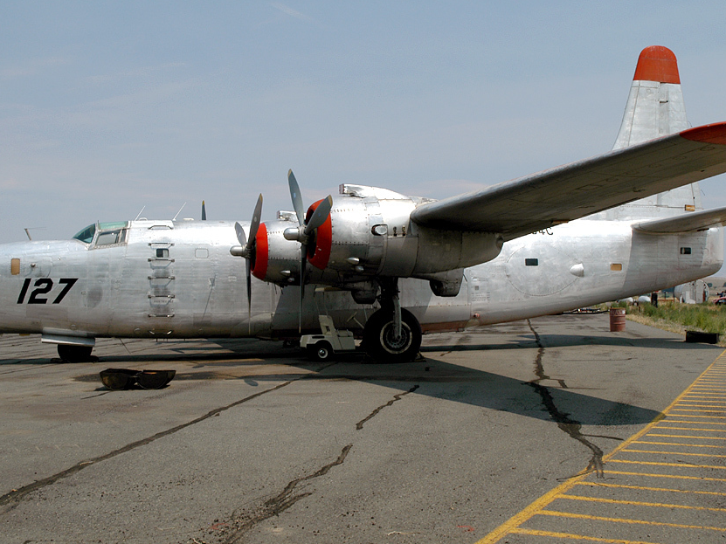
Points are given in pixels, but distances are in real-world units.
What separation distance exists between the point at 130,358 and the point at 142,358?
1.17ft

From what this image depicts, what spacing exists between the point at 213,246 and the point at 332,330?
12.3ft

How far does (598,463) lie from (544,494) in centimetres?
124

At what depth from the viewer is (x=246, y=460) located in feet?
21.0

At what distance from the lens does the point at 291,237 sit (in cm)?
1340

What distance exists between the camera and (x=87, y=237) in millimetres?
15611

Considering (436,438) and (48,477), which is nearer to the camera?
(48,477)

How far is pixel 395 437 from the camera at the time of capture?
289 inches

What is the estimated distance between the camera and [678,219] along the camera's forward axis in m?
16.9

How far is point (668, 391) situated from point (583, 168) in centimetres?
418

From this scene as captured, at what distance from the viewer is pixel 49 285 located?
14840 millimetres

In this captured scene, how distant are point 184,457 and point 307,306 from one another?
375 inches

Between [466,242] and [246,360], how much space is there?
652 centimetres

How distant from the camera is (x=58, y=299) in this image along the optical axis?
14871 millimetres

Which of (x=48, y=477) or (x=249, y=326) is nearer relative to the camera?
(x=48, y=477)

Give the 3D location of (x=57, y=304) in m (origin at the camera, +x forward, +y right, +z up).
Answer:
(14.87, -7.33, -0.77)

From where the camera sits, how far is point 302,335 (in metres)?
15.5

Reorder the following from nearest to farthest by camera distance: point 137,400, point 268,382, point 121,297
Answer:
1. point 137,400
2. point 268,382
3. point 121,297

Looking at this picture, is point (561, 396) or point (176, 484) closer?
point (176, 484)

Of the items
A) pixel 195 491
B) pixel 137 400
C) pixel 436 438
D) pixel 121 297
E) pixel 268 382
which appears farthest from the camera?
pixel 121 297

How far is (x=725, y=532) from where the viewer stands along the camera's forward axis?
4.44m

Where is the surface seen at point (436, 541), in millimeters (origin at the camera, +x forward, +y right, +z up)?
(4273, 510, -1873)

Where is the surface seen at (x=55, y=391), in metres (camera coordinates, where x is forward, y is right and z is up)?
(10.80, -5.35, -2.08)
